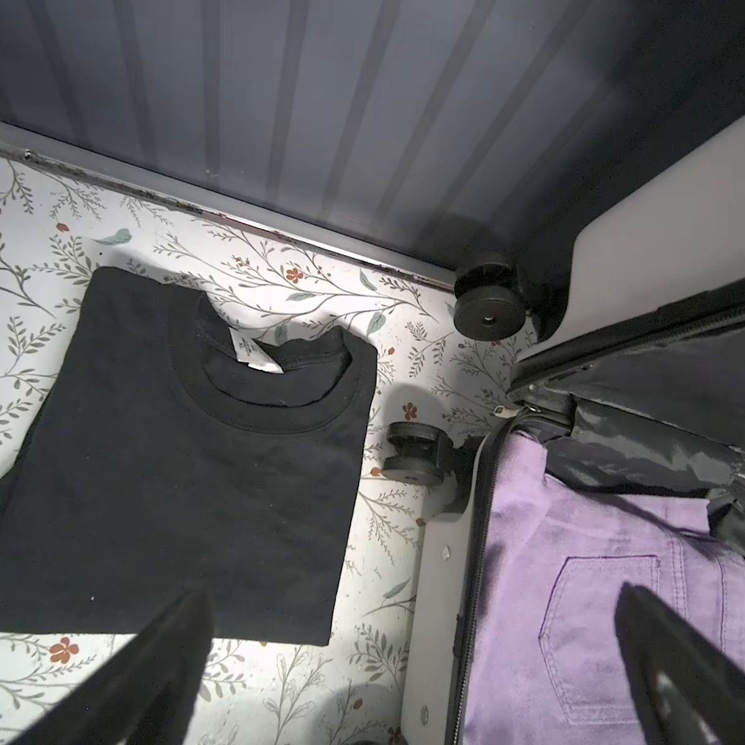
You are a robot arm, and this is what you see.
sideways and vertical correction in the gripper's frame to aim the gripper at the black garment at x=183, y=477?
0.168m left; 0.117m down

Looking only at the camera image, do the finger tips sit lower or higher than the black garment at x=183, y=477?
Lower

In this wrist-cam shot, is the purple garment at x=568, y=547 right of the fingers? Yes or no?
Yes

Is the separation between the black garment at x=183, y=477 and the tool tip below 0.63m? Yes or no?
Yes

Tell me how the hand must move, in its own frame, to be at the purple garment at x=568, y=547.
0.147m right; 0.220m down; 0.215m forward

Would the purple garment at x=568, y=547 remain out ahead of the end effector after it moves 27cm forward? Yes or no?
No

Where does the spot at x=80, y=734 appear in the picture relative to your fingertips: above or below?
Below

